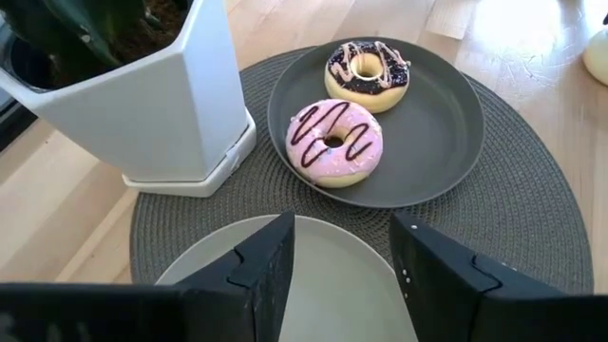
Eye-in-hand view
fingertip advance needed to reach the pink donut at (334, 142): 0.16 m
